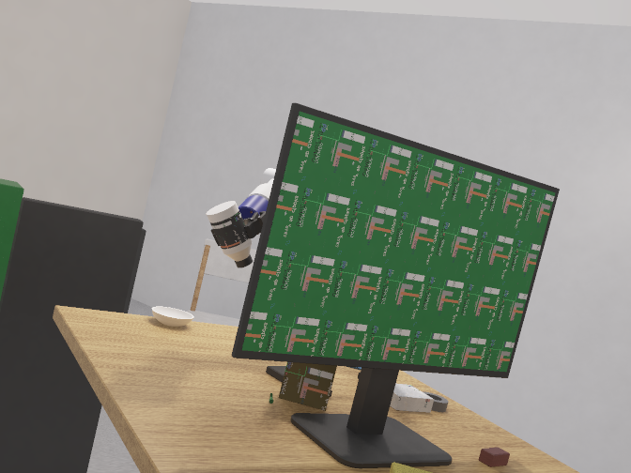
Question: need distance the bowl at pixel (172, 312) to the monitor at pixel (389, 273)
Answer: Measured point to point, the bowl at pixel (172, 312) and the monitor at pixel (389, 273) are 0.678 m apart.

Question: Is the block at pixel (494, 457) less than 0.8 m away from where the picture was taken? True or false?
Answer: False

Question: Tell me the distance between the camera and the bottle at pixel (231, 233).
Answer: The estimated depth of the bottle at pixel (231, 233) from the camera is 1.125 m.

